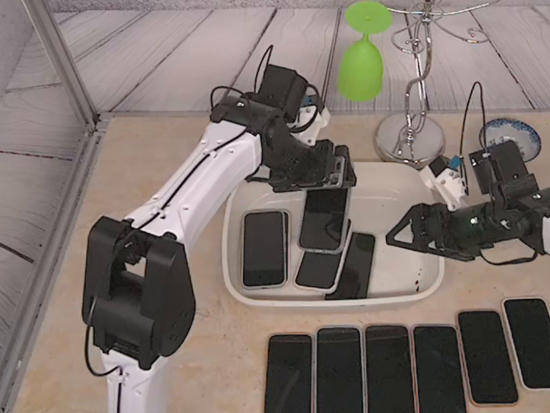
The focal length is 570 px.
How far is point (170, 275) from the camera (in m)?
0.513
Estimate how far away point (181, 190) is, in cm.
58.0
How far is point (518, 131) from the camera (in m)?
1.156
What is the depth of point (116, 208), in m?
1.090
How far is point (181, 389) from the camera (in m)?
0.871
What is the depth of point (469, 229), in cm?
77.4
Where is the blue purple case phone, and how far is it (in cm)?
(538, 347), 90.1 cm
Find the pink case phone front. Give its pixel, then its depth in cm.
(436, 392), 84.9 cm
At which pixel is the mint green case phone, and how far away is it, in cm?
(267, 244), 98.3 cm
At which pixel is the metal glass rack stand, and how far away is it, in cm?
(414, 138), 117.4 cm
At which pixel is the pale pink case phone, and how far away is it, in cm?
(491, 380), 86.8 cm
